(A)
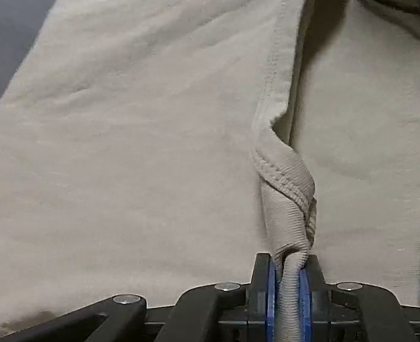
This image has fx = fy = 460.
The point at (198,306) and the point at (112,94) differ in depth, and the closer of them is the point at (198,306).
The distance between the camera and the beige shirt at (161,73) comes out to 10 inches.
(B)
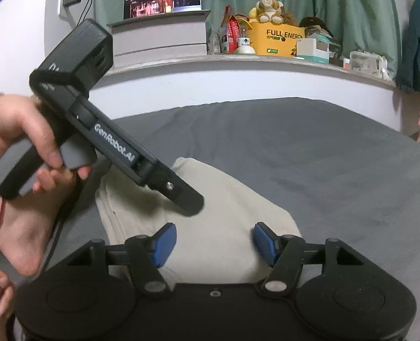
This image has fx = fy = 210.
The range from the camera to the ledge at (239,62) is 23 inches.
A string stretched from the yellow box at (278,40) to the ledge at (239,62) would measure 25 inches.
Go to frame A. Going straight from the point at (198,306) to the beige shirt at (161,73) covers 7 inches.
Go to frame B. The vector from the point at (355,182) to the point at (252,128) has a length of 10 inches.
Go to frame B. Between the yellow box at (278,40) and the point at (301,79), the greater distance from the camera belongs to the yellow box at (278,40).
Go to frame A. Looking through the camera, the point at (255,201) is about 8 inches away.
